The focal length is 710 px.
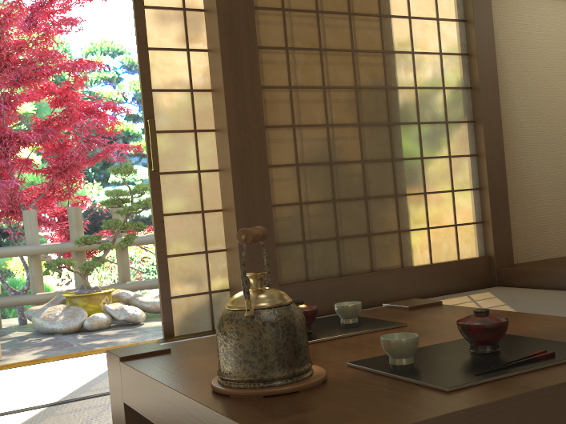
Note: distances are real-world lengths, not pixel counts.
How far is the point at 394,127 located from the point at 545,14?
1788mm

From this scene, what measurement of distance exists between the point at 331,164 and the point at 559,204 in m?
2.13

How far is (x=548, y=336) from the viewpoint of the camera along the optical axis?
1.54 metres

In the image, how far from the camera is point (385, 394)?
118 cm

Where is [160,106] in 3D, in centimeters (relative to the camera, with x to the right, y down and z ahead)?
(-74, -63, 427)

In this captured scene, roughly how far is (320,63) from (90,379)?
2.57 metres

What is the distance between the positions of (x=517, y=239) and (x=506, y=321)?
168 inches

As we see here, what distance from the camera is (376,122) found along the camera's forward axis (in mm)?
4889

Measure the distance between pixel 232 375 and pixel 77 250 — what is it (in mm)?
5471

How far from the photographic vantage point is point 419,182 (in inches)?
198

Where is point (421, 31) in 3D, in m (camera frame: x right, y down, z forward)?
(0.99, -1.29, 5.11)

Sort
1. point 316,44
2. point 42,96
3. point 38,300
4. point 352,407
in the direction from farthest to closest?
point 42,96
point 38,300
point 316,44
point 352,407

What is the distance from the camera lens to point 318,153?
4654mm

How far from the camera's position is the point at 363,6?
16.0 ft

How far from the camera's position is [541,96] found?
5.63 metres

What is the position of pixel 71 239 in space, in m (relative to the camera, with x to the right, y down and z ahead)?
(-1.96, 0.26, 6.55)

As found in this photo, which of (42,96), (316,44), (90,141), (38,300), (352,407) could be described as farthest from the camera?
(42,96)

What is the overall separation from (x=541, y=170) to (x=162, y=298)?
125 inches

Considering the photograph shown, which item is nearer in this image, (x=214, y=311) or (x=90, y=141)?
(x=214, y=311)

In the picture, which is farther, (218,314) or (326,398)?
(218,314)

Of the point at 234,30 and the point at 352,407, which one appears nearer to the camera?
the point at 352,407

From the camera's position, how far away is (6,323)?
7.34 m

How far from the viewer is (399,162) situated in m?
4.96
